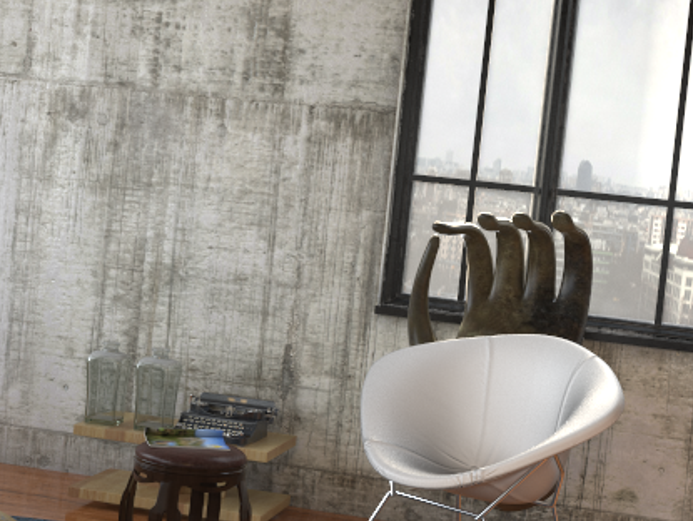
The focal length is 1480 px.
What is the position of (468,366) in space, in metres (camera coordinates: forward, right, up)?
(5.51, 0.45, -0.39)

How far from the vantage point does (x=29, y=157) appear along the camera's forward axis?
7.10m

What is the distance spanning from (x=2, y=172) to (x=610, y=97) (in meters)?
2.90

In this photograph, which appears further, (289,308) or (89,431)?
(289,308)

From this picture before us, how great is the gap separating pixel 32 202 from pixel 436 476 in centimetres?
305

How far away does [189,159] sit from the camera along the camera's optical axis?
22.7 ft

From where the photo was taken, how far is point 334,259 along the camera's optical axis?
22.2 feet

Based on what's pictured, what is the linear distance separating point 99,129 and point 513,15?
2.02m

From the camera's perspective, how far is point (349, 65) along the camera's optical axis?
265 inches

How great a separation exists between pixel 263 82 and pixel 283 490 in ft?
6.19

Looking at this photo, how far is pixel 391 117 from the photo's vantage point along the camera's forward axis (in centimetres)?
670

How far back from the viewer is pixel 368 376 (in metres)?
5.47

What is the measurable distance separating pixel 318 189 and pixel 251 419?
1103mm

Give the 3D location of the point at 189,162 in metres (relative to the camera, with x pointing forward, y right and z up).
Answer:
(6.92, -0.73, 0.46)

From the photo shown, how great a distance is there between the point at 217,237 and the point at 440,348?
5.60ft

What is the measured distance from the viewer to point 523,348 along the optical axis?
215 inches

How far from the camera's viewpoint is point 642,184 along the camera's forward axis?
6.56m

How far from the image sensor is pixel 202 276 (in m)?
6.92

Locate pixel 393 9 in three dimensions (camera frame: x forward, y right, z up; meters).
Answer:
(6.68, 0.21, 1.14)
